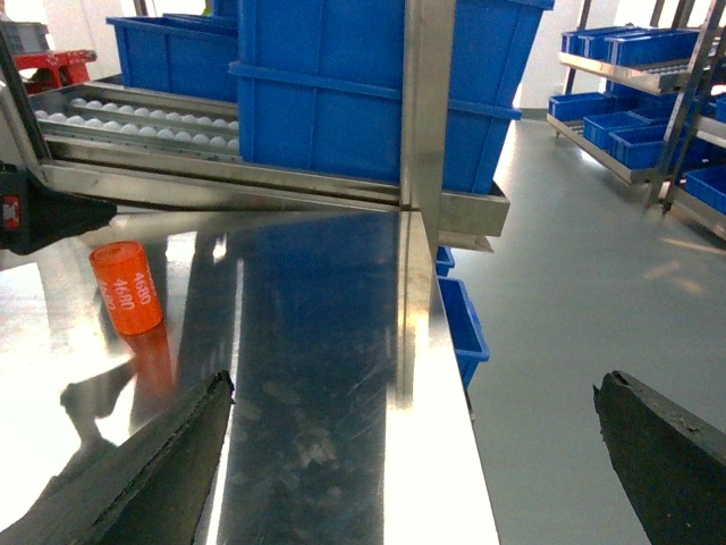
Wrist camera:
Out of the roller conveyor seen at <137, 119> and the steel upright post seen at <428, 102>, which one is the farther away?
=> roller conveyor
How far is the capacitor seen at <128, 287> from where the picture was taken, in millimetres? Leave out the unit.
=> 428
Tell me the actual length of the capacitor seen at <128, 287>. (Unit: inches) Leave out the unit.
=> 4
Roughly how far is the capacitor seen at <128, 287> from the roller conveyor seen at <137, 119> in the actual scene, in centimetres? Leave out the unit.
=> 77
